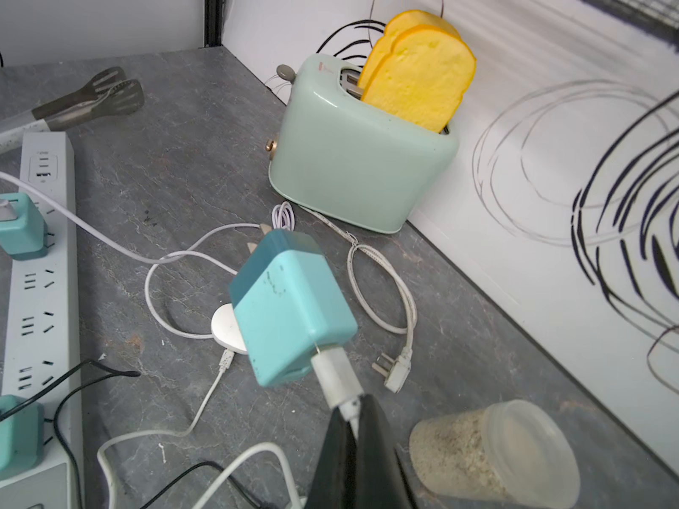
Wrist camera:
To tow the power strip toward the nearer side edge of the picture, do you pull it left? -> yes
If the two-tone teal charger at pixel (292,310) were pushed straight away from the teal USB charger at pixel (0,451), which way would it move from the camera's view, left or right? -> right
If someone pokes the right side of the two-tone teal charger at pixel (292,310) from the camera's perspective, does it slide closer or farther with respect to the teal USB charger at pixel (0,451)? -> closer
A caption banner slides in from one edge of the photo. From which edge, bottom or top, must it come to cover the power strip before the teal USB charger at pixel (0,451)? -> top
Moving the two-tone teal charger at pixel (292,310) and the power strip only sideways so that one eclipses the other as seen from the camera, which gets eclipsed, the power strip or the two-tone teal charger at pixel (292,310)? -> the power strip
